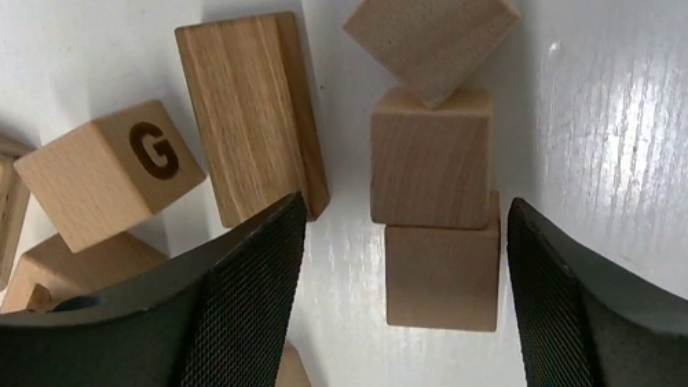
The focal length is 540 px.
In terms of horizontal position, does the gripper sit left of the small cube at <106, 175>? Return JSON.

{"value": false}

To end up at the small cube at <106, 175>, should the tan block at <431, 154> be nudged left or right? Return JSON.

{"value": "left"}

